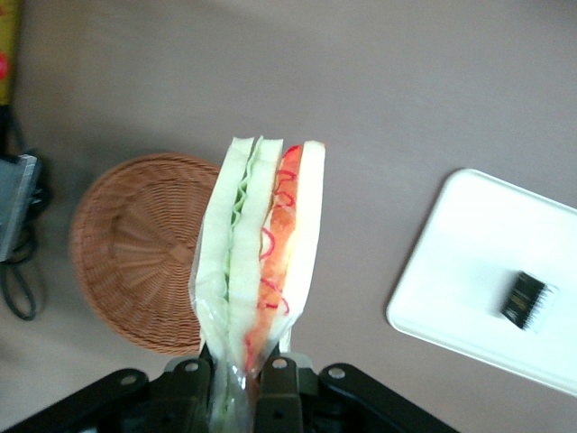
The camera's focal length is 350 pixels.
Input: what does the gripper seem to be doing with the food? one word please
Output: holding
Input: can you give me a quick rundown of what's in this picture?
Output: a black gripper is holding a wrapped sandwich above a plain grey surface. there's a round wicker basket on the left and a white tray on the right with a small black object on it. part of something yellow and red, plus a grey device and a black cable, show at the left edge.
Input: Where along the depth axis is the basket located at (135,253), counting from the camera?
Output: 53 centimeters.
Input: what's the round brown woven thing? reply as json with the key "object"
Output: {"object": "basket"}
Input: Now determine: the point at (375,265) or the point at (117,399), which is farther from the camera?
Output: The point at (375,265).
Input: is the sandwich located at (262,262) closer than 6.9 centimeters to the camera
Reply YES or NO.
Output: NO.
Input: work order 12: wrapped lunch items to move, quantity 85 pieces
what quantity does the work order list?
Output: the work order lists 85 pieces.
